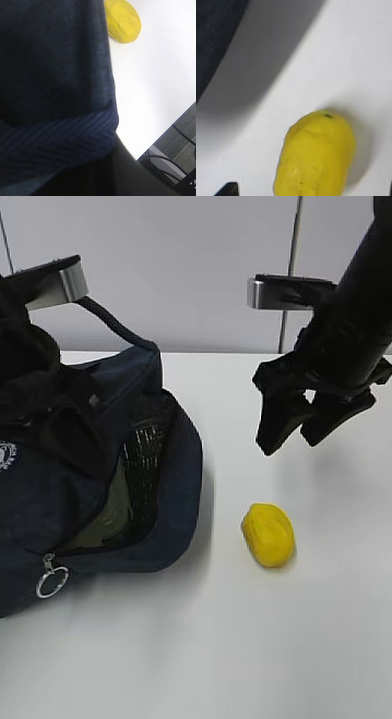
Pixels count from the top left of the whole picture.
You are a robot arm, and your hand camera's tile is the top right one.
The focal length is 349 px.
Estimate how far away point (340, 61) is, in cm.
21.7
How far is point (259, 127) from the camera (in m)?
0.243
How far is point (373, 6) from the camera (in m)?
0.205
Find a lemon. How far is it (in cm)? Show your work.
Position in the image: (313, 162)
Edge pixels: (281, 152), (348, 172)
Size in the image = √((348 − 281)² + (172 − 152)²) = 70 px
Real size ≈ 3.8 cm
Distance from the camera = focal length × real size / size in the image = 349 × 3.8 / 70 = 18.9 cm
